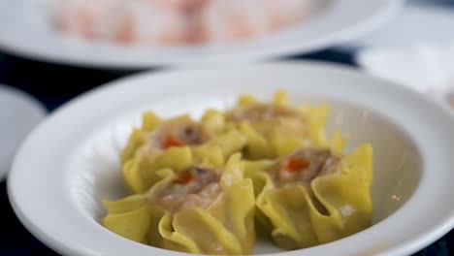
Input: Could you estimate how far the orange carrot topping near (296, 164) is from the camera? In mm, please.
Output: 473 millimeters
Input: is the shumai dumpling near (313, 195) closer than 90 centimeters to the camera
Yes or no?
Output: yes
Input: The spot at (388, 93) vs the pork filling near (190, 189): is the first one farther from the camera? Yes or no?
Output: yes
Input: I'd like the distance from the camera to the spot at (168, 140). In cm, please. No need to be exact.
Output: 51 centimeters
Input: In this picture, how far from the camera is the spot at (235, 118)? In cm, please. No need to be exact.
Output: 53 centimeters
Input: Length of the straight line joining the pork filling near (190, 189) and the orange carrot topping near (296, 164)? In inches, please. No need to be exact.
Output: 2 inches
